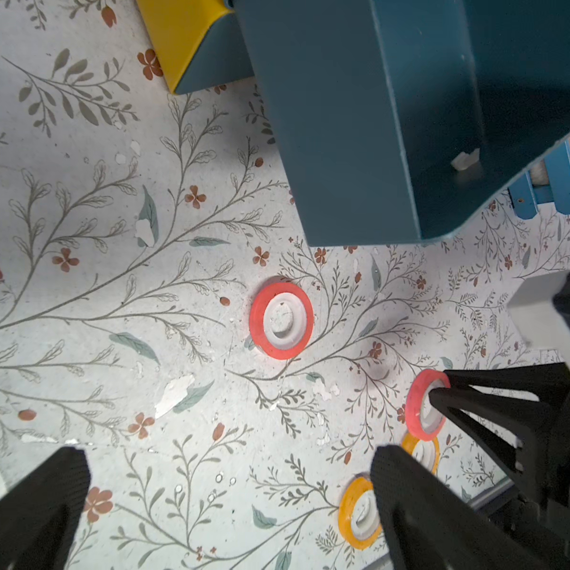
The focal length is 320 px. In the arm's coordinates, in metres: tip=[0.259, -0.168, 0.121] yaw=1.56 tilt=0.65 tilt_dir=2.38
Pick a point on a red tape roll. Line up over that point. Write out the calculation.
Red tape roll: pixel (283, 345)
Spot straight below the gripper: (151, 367)
Offset right in the image ≈ 0.098 m
Offset up in the image ≈ 0.004 m
Image right, in the arm's axes = (cos(yaw), sin(yaw)) = (cos(1.56), sin(1.56)) = (0.011, 1.000)
Image up, in the arm's axes = (-sin(yaw), cos(yaw)) = (-1.000, 0.011)
Move = offset right · image right + offset up · image up = 0.098 · (0.011, 1.000) + 0.004 · (-1.000, 0.011) = (-0.003, 0.098) m
Target = tip + move = (0.259, -0.168) + (-0.003, 0.098) = (0.256, -0.070) m
Distance to move = √((-0.003)² + 0.098²) = 0.098 m
Lined up already (within 0.02 m)? 0.098 ≥ 0.02, so no
